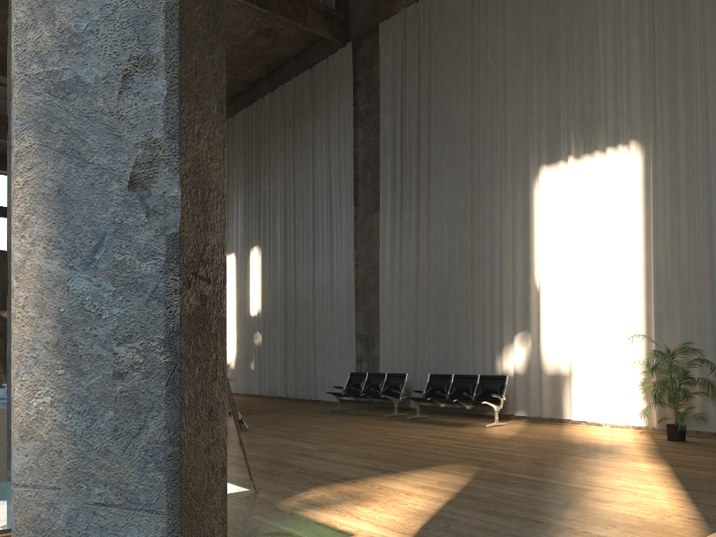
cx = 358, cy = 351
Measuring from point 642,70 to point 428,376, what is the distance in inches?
239

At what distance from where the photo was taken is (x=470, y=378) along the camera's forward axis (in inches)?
428

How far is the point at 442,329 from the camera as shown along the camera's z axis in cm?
1239

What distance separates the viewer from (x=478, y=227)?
11679mm

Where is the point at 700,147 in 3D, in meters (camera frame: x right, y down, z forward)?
(4.84, -2.88, 8.69)

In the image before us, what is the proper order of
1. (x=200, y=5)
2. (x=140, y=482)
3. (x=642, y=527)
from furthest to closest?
(x=642, y=527) → (x=200, y=5) → (x=140, y=482)

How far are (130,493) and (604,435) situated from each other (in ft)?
28.7

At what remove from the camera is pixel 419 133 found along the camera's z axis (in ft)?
42.4

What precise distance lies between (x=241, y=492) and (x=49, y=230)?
1.76 m

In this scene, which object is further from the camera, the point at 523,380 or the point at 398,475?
the point at 523,380

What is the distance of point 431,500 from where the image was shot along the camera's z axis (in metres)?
4.85

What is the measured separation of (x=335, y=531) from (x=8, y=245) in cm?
323

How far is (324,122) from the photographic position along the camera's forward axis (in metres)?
15.4

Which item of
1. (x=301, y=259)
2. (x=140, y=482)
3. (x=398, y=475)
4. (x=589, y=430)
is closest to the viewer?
(x=140, y=482)

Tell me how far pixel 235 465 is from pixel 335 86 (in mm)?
11617

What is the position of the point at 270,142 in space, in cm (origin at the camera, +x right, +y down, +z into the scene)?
(-249, -592, 1745)

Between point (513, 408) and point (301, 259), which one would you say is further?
point (301, 259)

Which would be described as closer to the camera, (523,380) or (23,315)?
(23,315)

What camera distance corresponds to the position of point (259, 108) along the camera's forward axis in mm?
17801

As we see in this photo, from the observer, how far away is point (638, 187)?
9361mm

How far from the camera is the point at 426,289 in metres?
12.7

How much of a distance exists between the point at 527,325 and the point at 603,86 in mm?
4025

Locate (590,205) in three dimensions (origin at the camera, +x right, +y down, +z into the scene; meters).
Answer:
(3.77, -2.37, 9.96)
